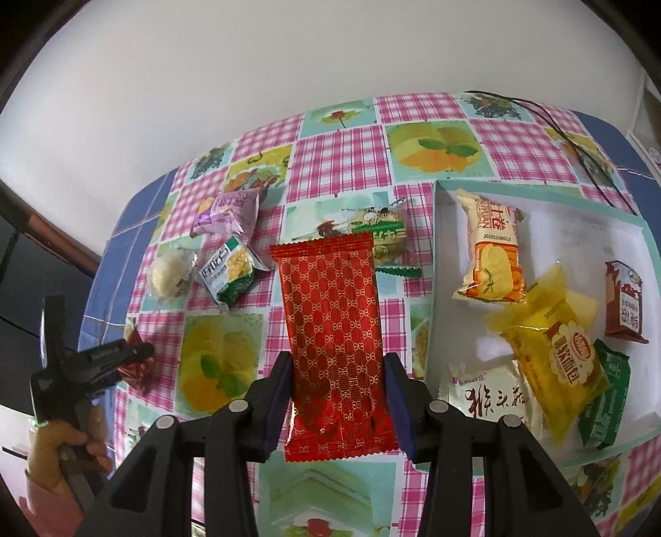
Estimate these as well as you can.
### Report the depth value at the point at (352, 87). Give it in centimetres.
31.2 cm

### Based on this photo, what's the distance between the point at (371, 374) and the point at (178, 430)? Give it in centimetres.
8.4 cm

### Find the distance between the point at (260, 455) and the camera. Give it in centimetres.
6.4 cm

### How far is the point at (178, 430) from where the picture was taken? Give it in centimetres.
6.2 cm

